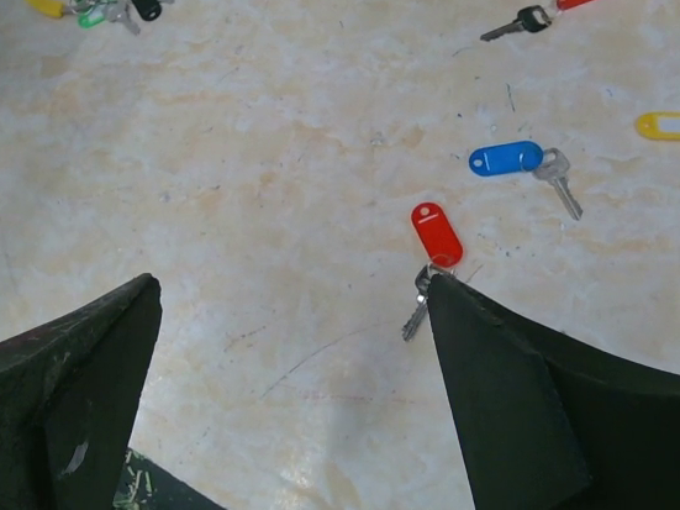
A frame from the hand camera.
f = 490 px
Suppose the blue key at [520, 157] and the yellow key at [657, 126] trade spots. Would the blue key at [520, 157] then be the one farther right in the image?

yes

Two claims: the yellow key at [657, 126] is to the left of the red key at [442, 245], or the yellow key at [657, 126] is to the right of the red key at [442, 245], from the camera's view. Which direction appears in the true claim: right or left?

right

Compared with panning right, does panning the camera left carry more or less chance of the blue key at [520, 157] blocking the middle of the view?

less

